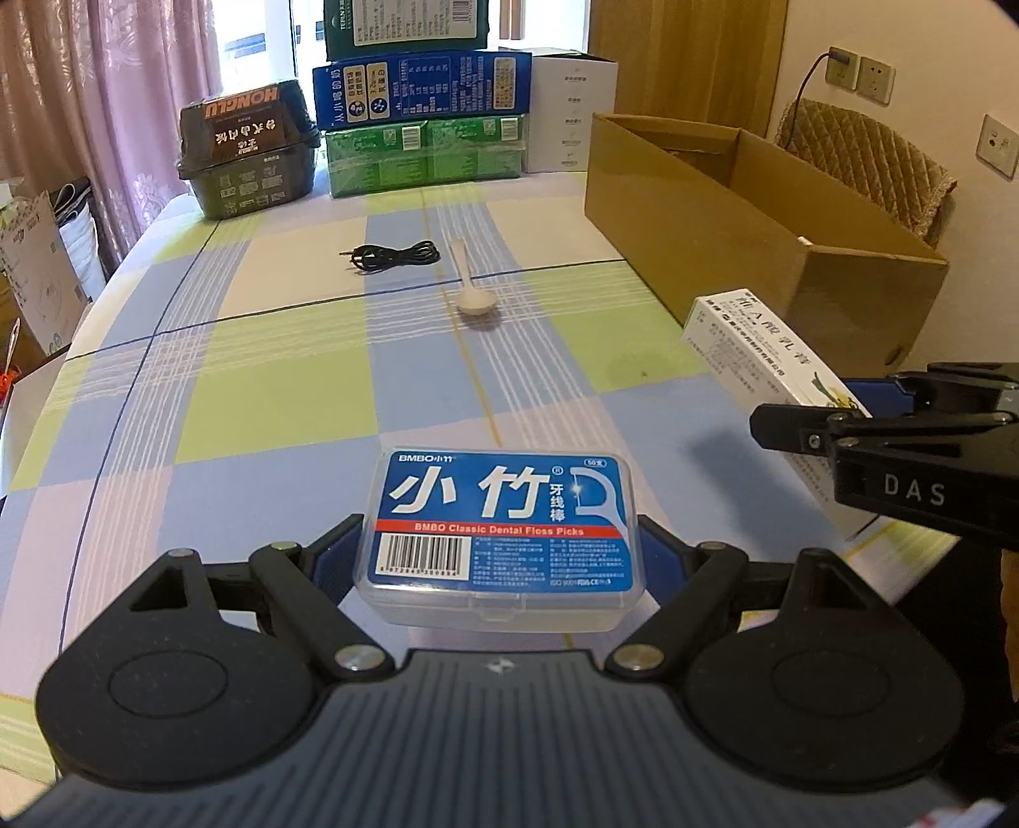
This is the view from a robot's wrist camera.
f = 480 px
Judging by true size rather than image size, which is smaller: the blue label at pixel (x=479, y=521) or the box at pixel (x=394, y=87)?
the blue label
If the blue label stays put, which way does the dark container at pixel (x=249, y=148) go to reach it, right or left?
right
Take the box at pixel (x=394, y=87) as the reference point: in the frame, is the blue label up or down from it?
down
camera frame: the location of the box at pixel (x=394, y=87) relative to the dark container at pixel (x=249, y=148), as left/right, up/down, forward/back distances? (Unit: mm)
186 mm right / 70 mm up / 9 mm forward
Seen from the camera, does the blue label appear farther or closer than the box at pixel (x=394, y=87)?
closer
